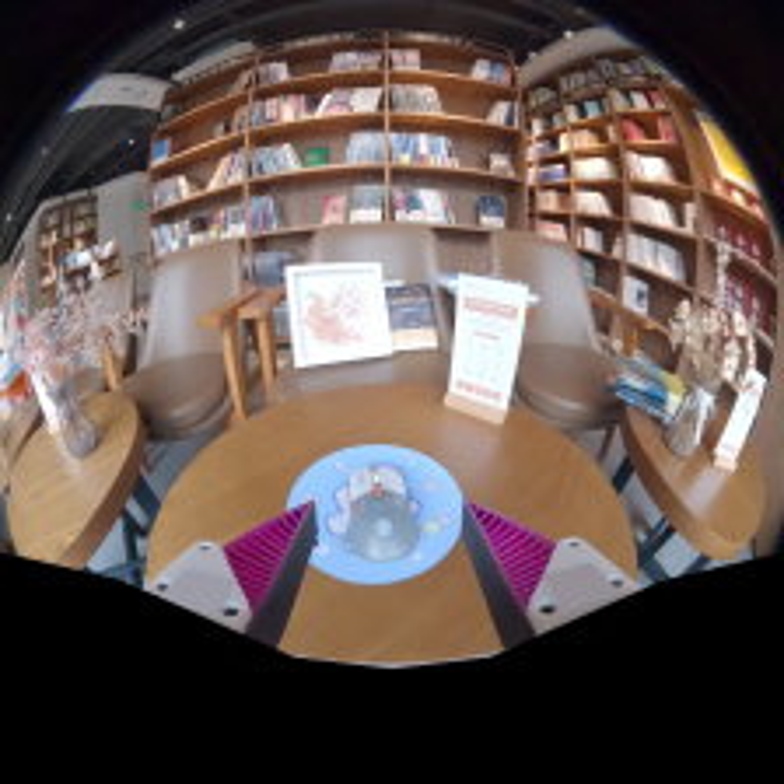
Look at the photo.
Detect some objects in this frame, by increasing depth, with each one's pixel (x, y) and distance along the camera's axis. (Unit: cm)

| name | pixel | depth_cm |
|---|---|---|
| gray computer mouse | [379, 530] | 25.4 |
| round blue mouse pad | [435, 495] | 34.4 |
| white sign with wooden base | [488, 309] | 41.1 |
| brown leather chair | [187, 379] | 78.2 |
| brown leather chair | [565, 369] | 84.9 |
| white picture frame | [337, 309] | 85.3 |
| book | [411, 313] | 95.1 |
| brown leather chair | [400, 250] | 97.5 |
| book | [313, 155] | 147.6 |
| book | [635, 292] | 164.6 |
| book | [491, 208] | 165.7 |
| book | [334, 208] | 174.0 |

